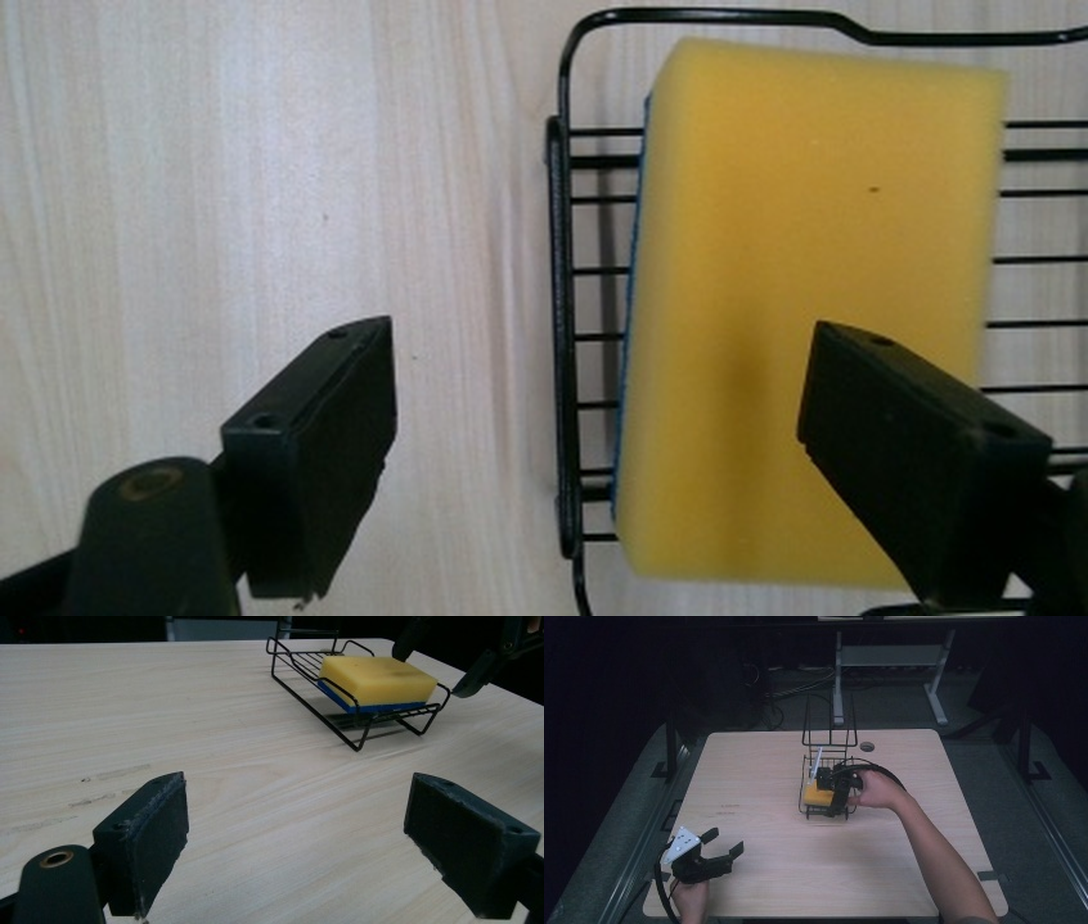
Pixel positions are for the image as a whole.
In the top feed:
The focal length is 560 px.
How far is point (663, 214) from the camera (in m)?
0.117
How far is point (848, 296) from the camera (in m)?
0.114
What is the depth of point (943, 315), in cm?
11.6
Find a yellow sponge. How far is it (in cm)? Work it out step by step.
Position in the image: (808, 308)
Edge pixels: (632, 304), (982, 335)
Span in the image = sqrt((982 - 632)^2 + (335 - 304)^2) = 351 px
Real span: about 7.4 cm
Depth = focal length * real span / span in the image = 560 * 7.4 / 351 = 11.8 cm
